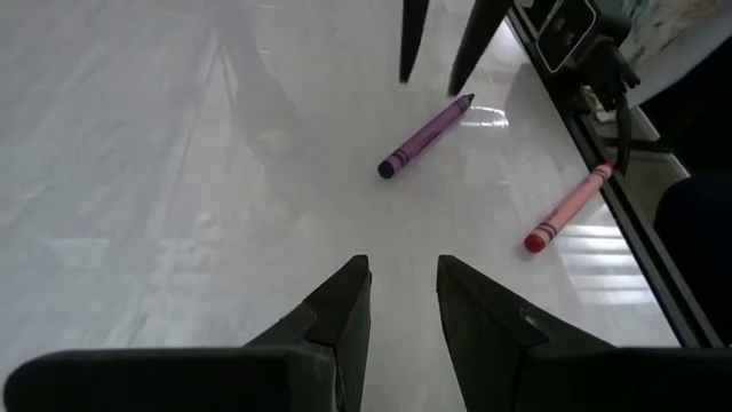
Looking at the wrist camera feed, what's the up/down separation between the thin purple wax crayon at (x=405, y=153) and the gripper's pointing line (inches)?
0.8 inches up
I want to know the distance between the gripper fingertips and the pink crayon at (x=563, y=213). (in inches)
4.5 inches
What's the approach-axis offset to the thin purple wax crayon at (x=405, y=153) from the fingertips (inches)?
3.4 inches
